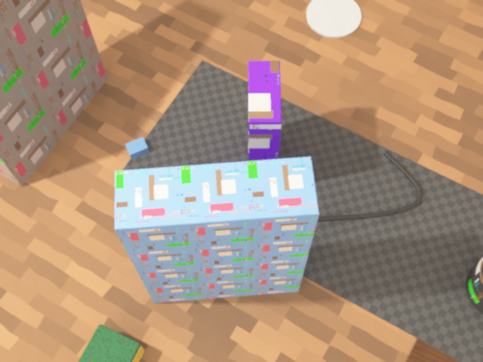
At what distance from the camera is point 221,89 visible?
95.2cm

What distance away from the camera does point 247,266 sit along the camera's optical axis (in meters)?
0.707

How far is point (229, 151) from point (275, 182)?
321 millimetres

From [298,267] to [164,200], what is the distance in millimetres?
208

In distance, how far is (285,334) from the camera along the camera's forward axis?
31.48 inches

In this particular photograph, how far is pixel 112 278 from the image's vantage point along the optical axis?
832mm

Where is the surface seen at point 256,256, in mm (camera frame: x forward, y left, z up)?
(676, -15, -79)

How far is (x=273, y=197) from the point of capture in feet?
1.926

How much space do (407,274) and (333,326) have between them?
4.74 inches

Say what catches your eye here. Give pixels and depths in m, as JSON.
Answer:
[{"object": "block", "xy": [136, 148], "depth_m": 0.895}]

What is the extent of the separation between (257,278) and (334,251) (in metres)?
0.139

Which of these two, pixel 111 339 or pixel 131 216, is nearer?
pixel 131 216

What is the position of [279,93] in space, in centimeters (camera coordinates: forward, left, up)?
(73.3, -4.3, 9.9)

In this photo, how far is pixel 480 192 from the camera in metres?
0.878

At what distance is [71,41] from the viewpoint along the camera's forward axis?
32.61 inches

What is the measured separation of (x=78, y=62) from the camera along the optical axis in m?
0.869

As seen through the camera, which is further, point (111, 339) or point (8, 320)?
point (8, 320)

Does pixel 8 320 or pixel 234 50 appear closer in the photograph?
pixel 8 320
